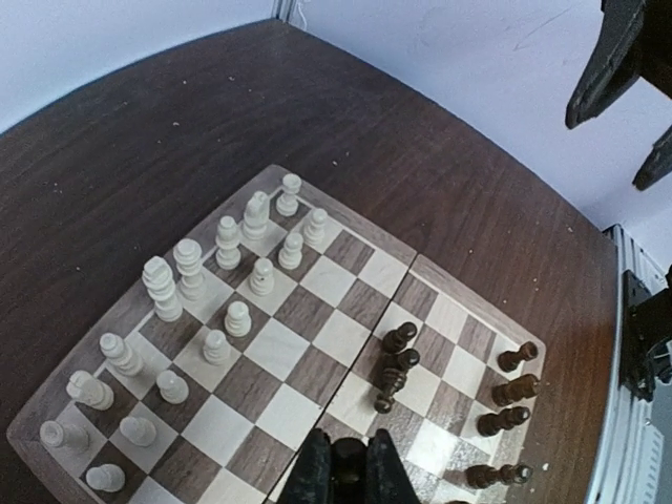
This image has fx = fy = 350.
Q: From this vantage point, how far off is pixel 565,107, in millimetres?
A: around 429 mm
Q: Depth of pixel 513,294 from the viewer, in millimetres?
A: around 324 mm
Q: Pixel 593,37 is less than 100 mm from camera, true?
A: no
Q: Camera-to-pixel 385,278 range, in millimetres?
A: around 257 mm
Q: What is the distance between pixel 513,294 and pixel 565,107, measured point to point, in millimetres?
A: around 329 mm
